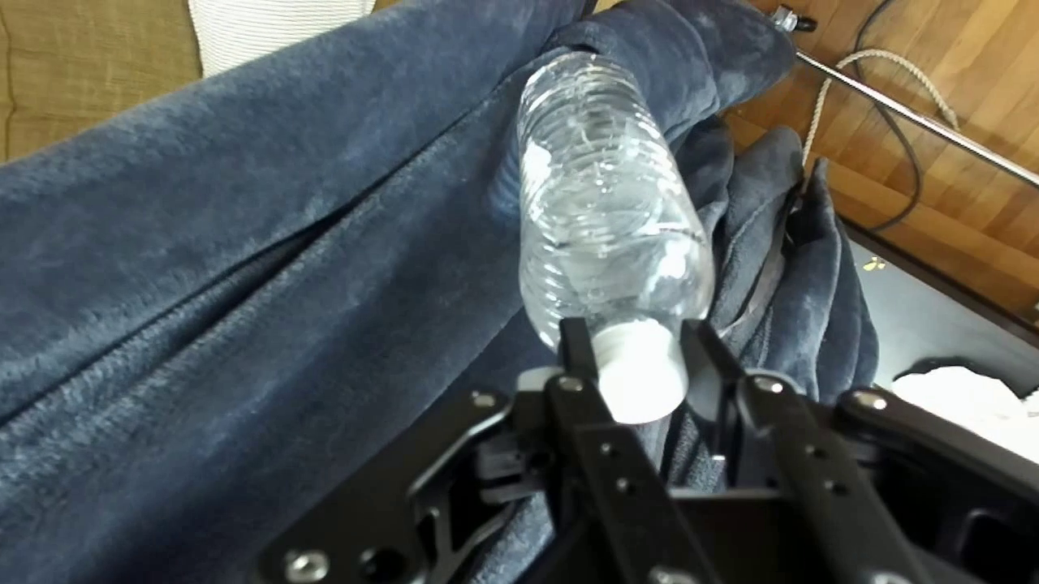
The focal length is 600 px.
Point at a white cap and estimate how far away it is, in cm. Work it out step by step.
Location: (642, 380)
Edge pixels: (628, 322), (652, 420)
Size in pixels = sqrt((652 - 628)^2 + (420 - 322)^2) = 101 px
Actual size ≈ 2.7 cm
Distance = focal length * actual size / size in pixels = 600 * 2.7 / 101 = 16.0 cm
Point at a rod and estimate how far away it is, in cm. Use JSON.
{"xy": [917, 120], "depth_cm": 113.7}
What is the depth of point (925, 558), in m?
0.077
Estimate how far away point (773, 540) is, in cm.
8.7
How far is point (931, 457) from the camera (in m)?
0.105
